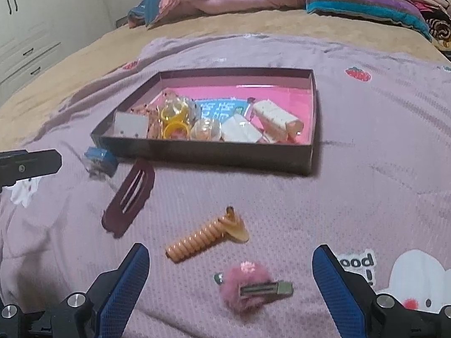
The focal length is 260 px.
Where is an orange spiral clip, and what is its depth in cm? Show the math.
Location: (205, 237)
Edge pixels: (168, 245), (243, 222)
Apparent span = sqrt((243 - 168)**2 + (245 - 222)**2) = 78 px
Physical span ~ 7.3 cm
Depth = focal length * physical span / apparent span = 260 * 7.3 / 78 = 24.3 cm
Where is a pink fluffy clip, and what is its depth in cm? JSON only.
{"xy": [252, 287], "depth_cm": 17.5}
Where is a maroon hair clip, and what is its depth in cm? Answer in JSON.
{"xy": [129, 197], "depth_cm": 27.5}
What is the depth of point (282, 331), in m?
0.17
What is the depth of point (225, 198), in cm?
27.0
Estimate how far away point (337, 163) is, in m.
0.28
